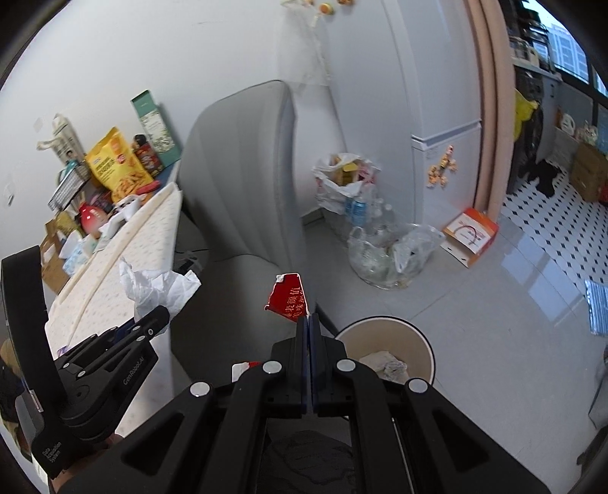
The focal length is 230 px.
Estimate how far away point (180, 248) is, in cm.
113.5
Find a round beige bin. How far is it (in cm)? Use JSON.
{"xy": [384, 353], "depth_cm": 61.2}
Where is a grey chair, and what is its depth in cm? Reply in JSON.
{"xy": [243, 182], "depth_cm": 53.6}
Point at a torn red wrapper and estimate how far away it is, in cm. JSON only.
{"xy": [287, 296], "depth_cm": 13.2}
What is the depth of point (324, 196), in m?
1.063
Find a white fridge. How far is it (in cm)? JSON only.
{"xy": [429, 114], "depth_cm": 55.7}
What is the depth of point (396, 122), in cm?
66.6
